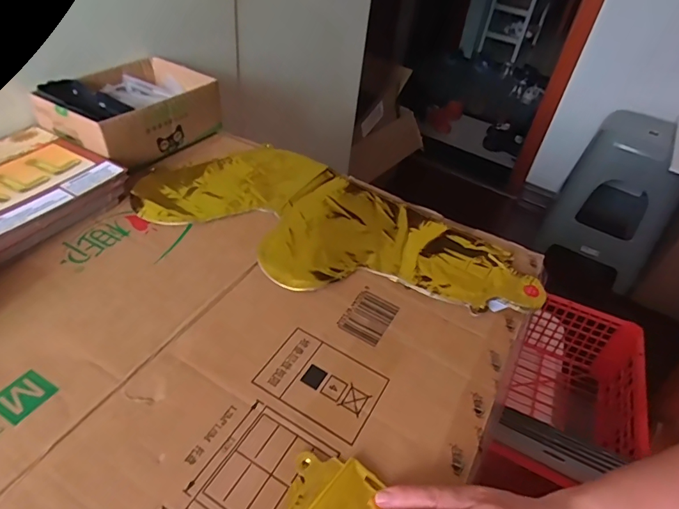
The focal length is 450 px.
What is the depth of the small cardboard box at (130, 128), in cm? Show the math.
Edges: (48, 129), (217, 80)
Physical size ≈ 22.4 cm
Size in the image = √((217 - 48)² + (129 - 80)²) = 176 px
Depth = focal length × physical size / size in the image = 450 × 22.4 / 176 = 57.3 cm
